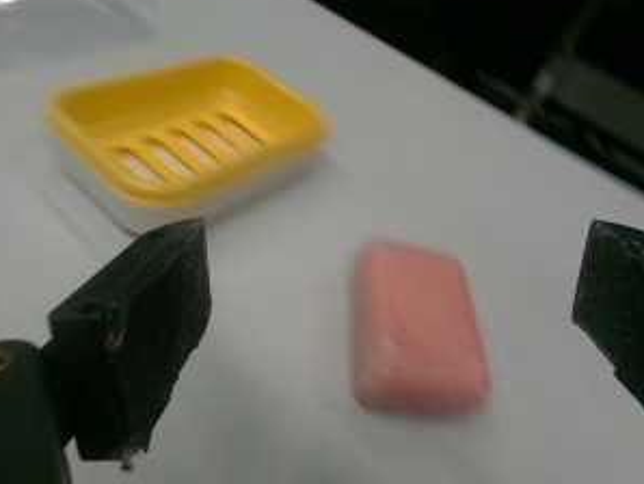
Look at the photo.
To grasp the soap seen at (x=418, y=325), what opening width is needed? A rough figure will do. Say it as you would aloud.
five centimetres
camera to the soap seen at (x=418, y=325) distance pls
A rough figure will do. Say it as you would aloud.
twenty centimetres
